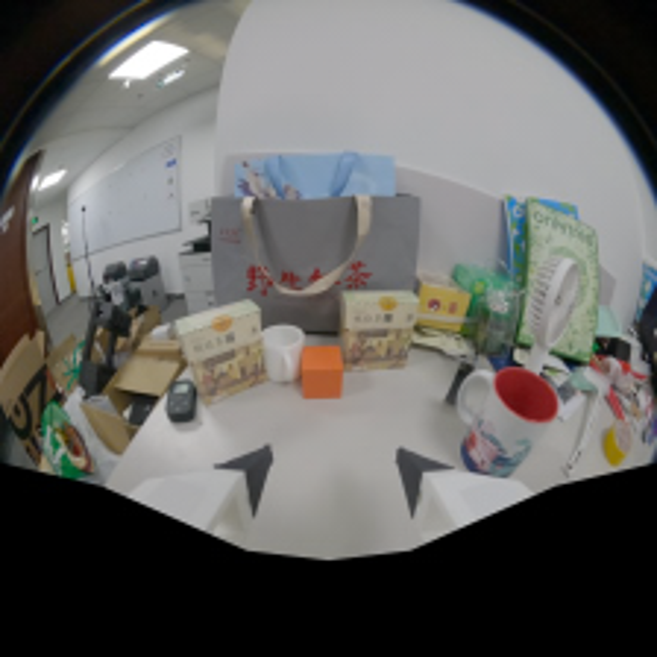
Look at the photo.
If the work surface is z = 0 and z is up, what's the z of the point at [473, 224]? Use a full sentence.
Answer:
The point at [473, 224] is 21.3 cm above the work surface.
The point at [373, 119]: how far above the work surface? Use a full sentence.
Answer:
The point at [373, 119] is 41.6 cm above the work surface.
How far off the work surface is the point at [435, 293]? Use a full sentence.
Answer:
The point at [435, 293] is 9.3 cm above the work surface.
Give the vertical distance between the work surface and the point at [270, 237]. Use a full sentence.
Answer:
Relative to the work surface, the height of the point at [270, 237] is 18.5 cm.
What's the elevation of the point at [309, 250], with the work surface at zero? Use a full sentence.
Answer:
Measured up from the work surface, the point at [309, 250] is at 16.6 cm.
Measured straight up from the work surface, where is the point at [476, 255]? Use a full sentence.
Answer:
The point at [476, 255] is 14.9 cm above the work surface.
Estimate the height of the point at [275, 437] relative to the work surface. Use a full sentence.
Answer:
Measured up from the work surface, the point at [275, 437] is at 0.0 cm.
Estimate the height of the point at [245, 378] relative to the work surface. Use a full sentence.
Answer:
The point at [245, 378] is 2.2 cm above the work surface.
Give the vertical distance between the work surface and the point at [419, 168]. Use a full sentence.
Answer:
Measured up from the work surface, the point at [419, 168] is at 31.4 cm.
